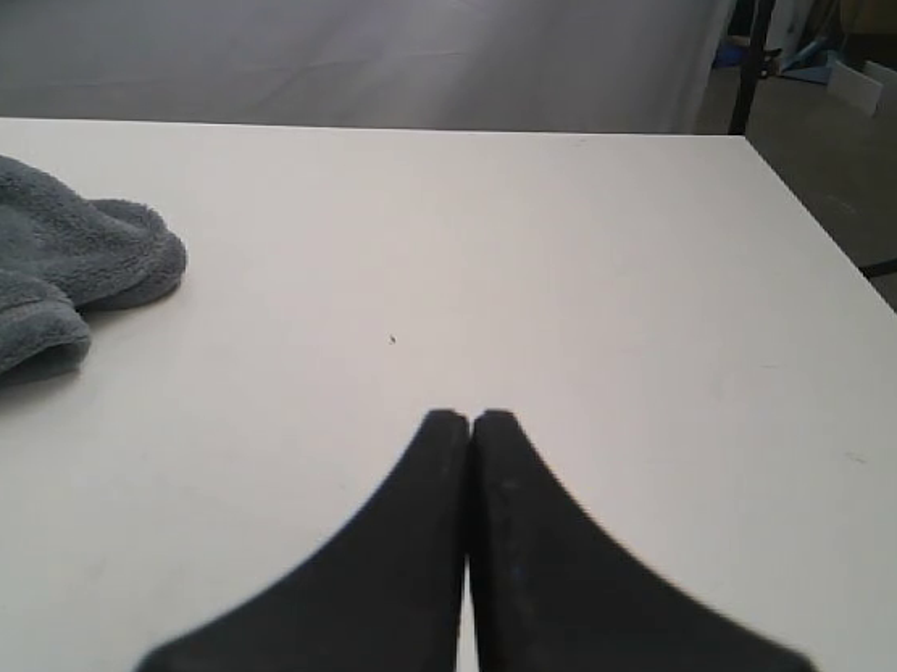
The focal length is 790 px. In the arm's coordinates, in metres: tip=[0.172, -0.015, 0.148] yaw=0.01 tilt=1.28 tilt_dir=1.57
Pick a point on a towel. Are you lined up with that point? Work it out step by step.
Towel: pixel (26, 286)
Going straight down, the gripper lands: below the image
Offset right in the image ≈ -0.190 m
Offset up in the image ≈ 0.218 m
Image right, in the arm's axes = (cos(yaw), sin(yaw)) = (cos(0.01), sin(0.01)) = (1.000, 0.010)
Image up, in the arm's axes = (-sin(yaw), cos(yaw)) = (-0.010, 1.000)
Move = offset right × image right + offset up × image up = -0.190 × (1.000, 0.010) + 0.218 × (-0.010, 1.000) = (-0.192, 0.216) m
Goal = tip + move = (0.172, -0.015) + (-0.192, 0.216) = (-0.020, 0.201) m
Length of the move = √((-0.192)² + 0.216²) = 0.289 m
Lined up (within 0.02 m)? 0.289 ≥ 0.02, so no
